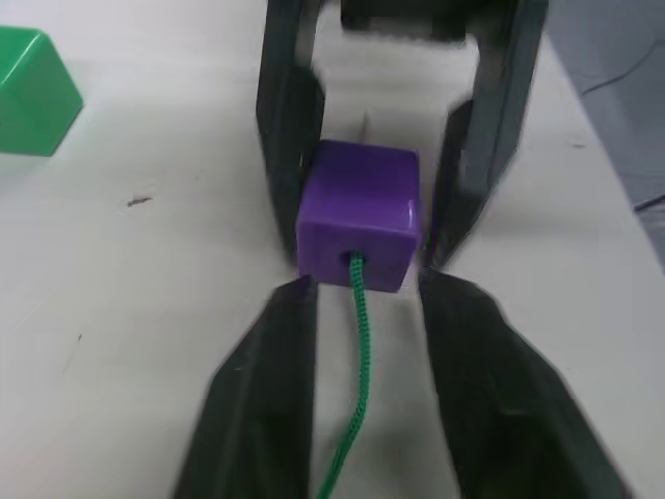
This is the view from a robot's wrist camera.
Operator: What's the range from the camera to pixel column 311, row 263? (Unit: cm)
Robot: Relative to the camera, pixel column 311, row 263 sits at a depth of 10.5 centimetres.
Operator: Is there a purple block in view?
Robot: Yes.
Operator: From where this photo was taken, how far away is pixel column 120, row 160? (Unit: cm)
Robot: Relative to the camera, pixel column 120, row 160 sits at a depth of 13.7 centimetres.
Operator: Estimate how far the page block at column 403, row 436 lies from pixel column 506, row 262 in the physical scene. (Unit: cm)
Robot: This photo doesn't show any page block.
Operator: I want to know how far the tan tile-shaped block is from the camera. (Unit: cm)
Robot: I can't answer that: there isn't a tan tile-shaped block in the photo.
